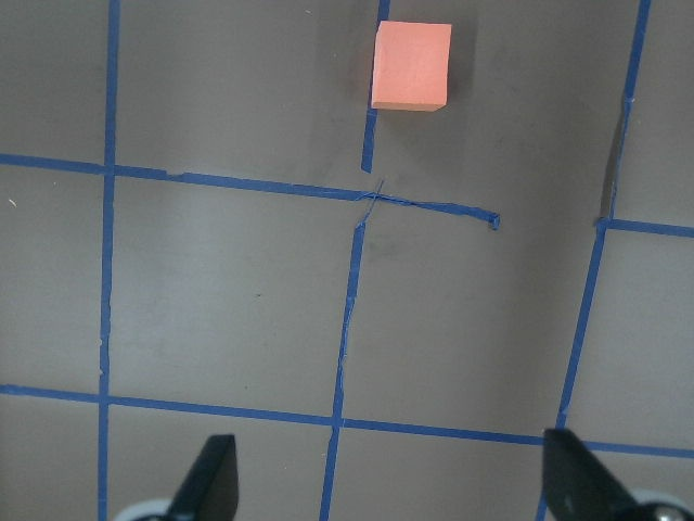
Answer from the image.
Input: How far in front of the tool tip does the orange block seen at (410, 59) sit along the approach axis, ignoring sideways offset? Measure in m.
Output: 0.274
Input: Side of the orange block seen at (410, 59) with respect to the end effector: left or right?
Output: right
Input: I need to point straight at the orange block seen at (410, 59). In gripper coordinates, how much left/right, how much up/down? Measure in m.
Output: right 0.036, then up 0.197
